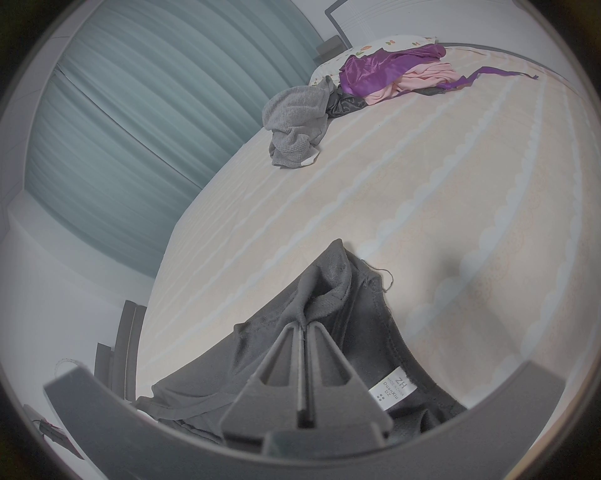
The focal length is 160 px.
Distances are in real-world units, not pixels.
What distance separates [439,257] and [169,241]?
4.598ft

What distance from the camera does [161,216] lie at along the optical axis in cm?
135.5

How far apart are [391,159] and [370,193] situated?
61mm

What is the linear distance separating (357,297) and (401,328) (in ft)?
0.136

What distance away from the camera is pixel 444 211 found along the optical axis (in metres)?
0.114

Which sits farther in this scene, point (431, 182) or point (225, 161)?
point (225, 161)

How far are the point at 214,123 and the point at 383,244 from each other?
4.976ft

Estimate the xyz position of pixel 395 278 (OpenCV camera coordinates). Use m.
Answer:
(0.078, 0.031, 0.119)

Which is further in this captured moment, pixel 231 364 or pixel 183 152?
pixel 183 152

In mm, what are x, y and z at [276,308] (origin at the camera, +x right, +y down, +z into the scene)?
(-25, 72, 163)

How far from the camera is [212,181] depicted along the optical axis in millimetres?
984

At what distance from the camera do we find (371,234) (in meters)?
0.150

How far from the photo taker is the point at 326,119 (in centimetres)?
33.0

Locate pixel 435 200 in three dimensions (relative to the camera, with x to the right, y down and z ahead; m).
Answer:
(0.128, -0.038, 0.123)

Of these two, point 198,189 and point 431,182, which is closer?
point 431,182

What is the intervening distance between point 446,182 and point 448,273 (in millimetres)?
93

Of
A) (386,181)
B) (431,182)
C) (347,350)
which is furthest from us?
(386,181)

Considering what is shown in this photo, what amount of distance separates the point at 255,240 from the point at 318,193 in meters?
0.127

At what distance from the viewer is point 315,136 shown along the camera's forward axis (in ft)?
1.024

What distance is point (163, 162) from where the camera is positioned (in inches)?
41.90

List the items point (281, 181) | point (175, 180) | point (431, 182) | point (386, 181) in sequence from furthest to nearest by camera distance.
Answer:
1. point (175, 180)
2. point (281, 181)
3. point (386, 181)
4. point (431, 182)

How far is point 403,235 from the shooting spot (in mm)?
130

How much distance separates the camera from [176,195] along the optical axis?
1.291 meters
